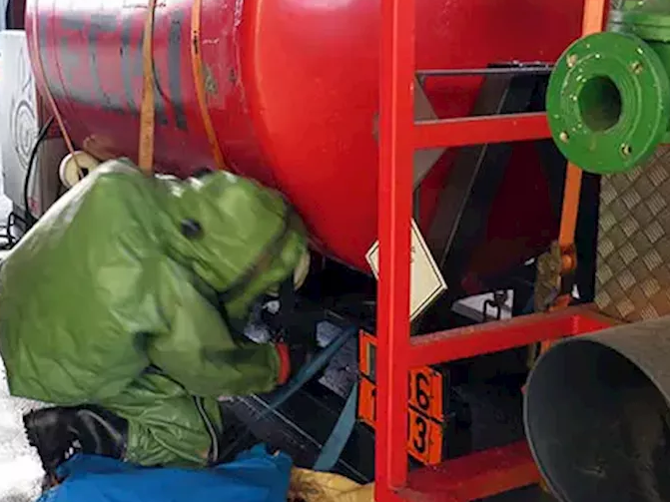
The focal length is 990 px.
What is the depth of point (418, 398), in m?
1.983
